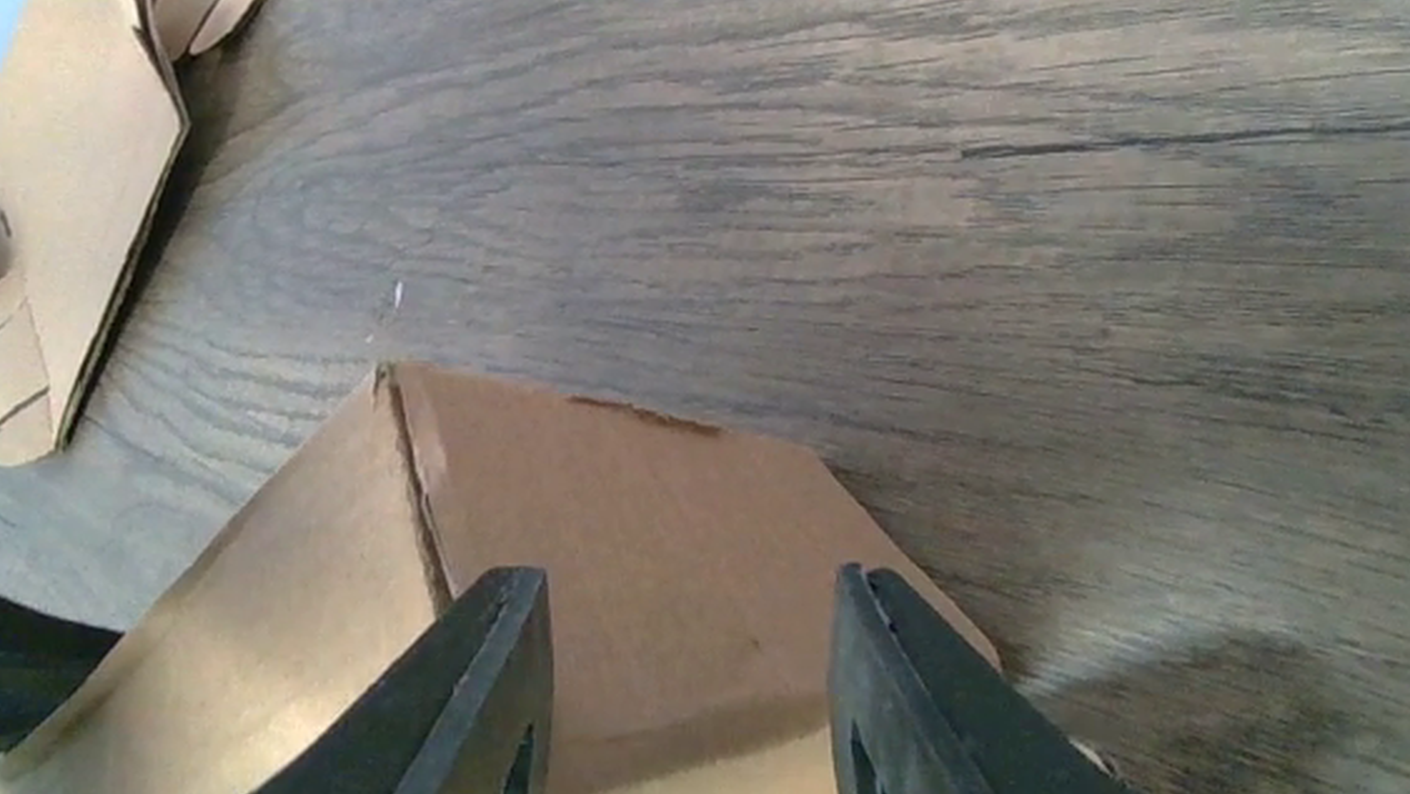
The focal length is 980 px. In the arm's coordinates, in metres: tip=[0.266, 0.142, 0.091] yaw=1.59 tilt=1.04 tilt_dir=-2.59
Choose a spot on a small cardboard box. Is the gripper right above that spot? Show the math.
Small cardboard box: at (692, 542)
Where the gripper would land: (1032, 648)
Offset right in the image ≈ -0.024 m
Offset up in the image ≈ 0.012 m
Image right, in the arm's axes = (cos(yaw), sin(yaw)) = (cos(1.59), sin(1.59)) = (-0.019, 1.000)
Image up, in the arm's axes = (-sin(yaw), cos(yaw)) = (-1.000, -0.019)
Move = offset right * image right + offset up * image up = -0.024 * (-0.019, 1.000) + 0.012 * (-1.000, -0.019) = (-0.012, -0.024) m
Goal = tip + move = (0.266, 0.142) + (-0.012, -0.024) = (0.254, 0.118) m
Length of the move = sqrt((-0.012)^2 + (-0.024)^2) = 0.027 m
Lined up (within 0.02 m)? 0.027 >= 0.02, so no
